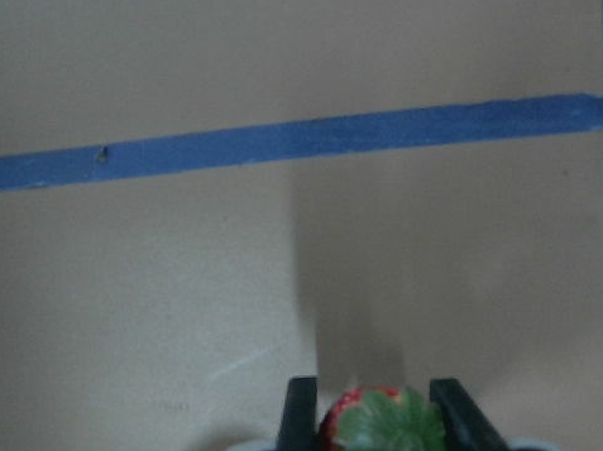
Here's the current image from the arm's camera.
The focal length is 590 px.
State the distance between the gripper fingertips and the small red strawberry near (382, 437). roughly 2.7 cm
